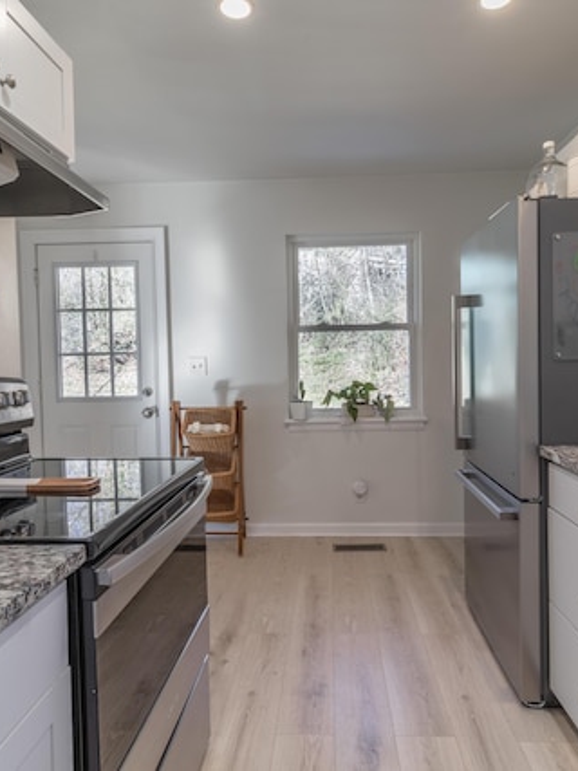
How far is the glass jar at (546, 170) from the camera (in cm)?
186.2
